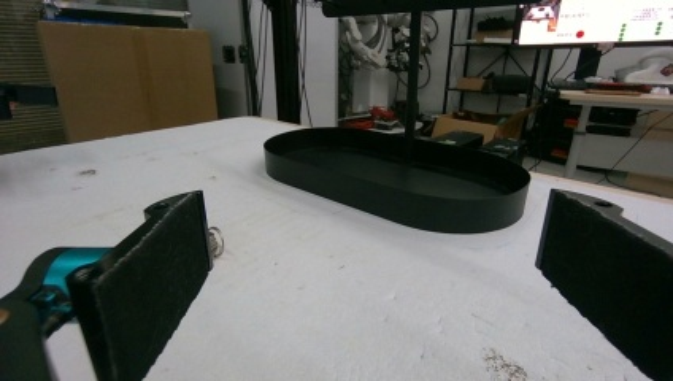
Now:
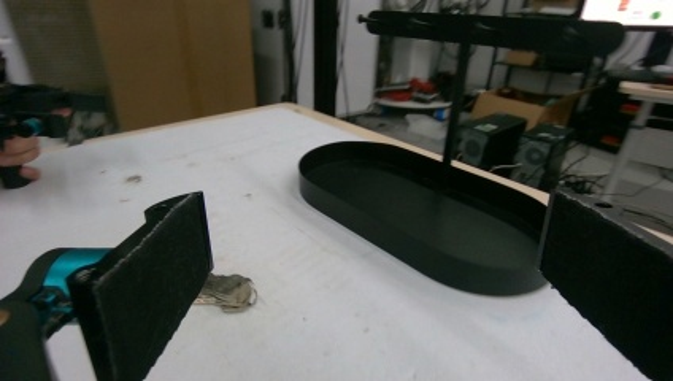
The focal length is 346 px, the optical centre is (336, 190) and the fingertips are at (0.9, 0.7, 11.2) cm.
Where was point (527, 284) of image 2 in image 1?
[499, 221]
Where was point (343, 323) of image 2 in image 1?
[317, 263]
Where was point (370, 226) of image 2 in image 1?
[339, 185]
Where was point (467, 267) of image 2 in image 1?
[438, 205]
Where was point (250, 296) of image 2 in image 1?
[216, 249]
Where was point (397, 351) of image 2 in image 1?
[375, 280]
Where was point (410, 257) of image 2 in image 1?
[382, 210]
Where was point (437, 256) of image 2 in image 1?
[408, 200]
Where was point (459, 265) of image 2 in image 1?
[430, 205]
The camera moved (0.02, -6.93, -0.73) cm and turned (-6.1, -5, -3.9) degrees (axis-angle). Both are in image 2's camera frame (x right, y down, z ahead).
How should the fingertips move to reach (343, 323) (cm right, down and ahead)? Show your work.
Match in image 1: (317, 263)
Lens distortion: small
Corrected for the turn = (317, 263) rotated by (6.1, 5, 3.9) degrees = (344, 225)
Disparity in y = 225 - 323 = -98 px
Pixels from centre = 225 - 190 = 35 px
Depth = (focal length * move down - pixels from centre * move ahead) / disparity = (346 * (-6.93) - 35 * (-0.73)) / (-98) = (-2397.78 - (-25.55)) / (-98) = -2372.23 / (-98) = 24.2 cm
Right of the camera = (x - centre x) * depth / focal length = (343 - 336) * 24.2 / 346 = 0.5 cm
Down from the camera = (y - centre y) * depth / focal length = (323 - 190) * 24.2 / 346 = 9.3 cm
From the fingertips = (right, down, depth) - fingertips = (0.5, 9.3, 24.2) - (0.9, 0.7, 11.2) = (-0.4, 8.6, 13.0) cm
Between the fingers? no
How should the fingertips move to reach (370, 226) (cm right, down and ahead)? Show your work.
Match in image 1: (339, 185)
Lens distortion: small
Corrected for the turn = (339, 185) rotated by (6.1, 5, 3.9) degrees = (371, 149)
Disparity in y = 149 - 226 = -77 px
Pixels from centre = 149 - 190 = -41 px
Depth = (focal length * move down - pixels from centre * move ahead) / disparity = (346 * (-6.93) - (-41) * (-0.73)) / (-77) = (-2397.78 - 29.93) / (-77) = -2427.71 / (-77) = 31.5 cm
Right of the camera = (x - centre x) * depth / focal length = (370 - 336) * 31.5 / 346 = 3.1 cm
Down from the camera = (y - centre y) * depth / focal length = (226 - 190) * 31.5 / 346 = 3.3 cm
From the fingertips = (right, down, depth) - fingertips = (3.1, 3.3, 31.5) - (0.9, 0.7, 11.2) = (2.2, 2.6, 20.3) cm
Between the fingers? no
